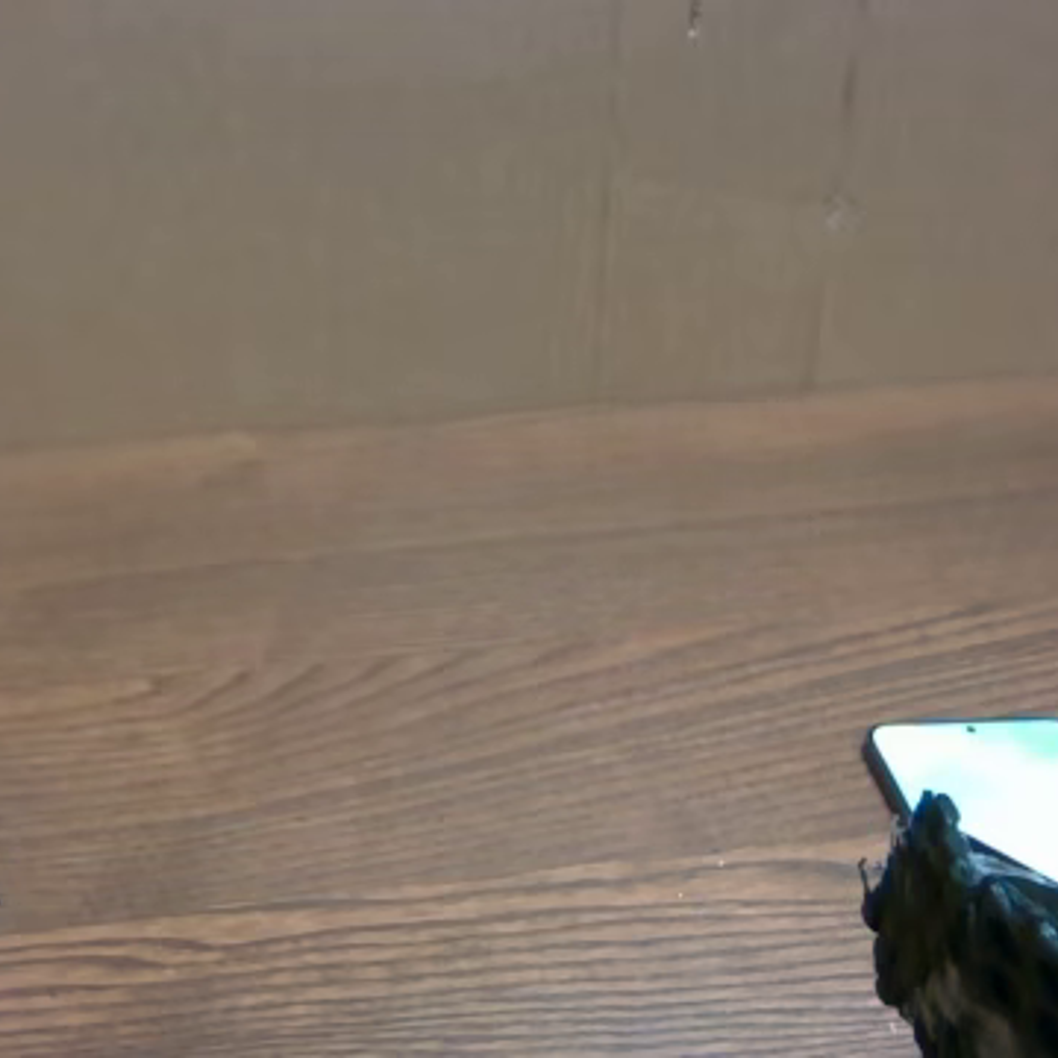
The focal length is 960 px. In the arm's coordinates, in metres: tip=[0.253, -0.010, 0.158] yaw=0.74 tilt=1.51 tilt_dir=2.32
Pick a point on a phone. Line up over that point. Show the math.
Phone: pixel (1047, 806)
Where the gripper would land: below the picture
Offset right in the picture ≈ 0.190 m
Offset up in the picture ≈ 0.158 m
Picture right, in the arm's axes = (cos(yaw), sin(yaw)) = (cos(0.74), sin(0.74)) = (0.738, 0.674)
Picture up, in the arm's axes = (-sin(yaw), cos(yaw)) = (-0.674, 0.738)
Move = offset right * picture right + offset up * picture up = 0.190 * (0.738, 0.674) + 0.158 * (-0.674, 0.738) = (0.034, 0.245) m
Goal = tip + move = (0.253, -0.010) + (0.034, 0.245) = (0.287, 0.235) m
Distance to move = sqrt(0.034^2 + 0.245^2) = 0.247 m
Lined up before moving (within 0.02 m)? 0.247 >= 0.02, so no
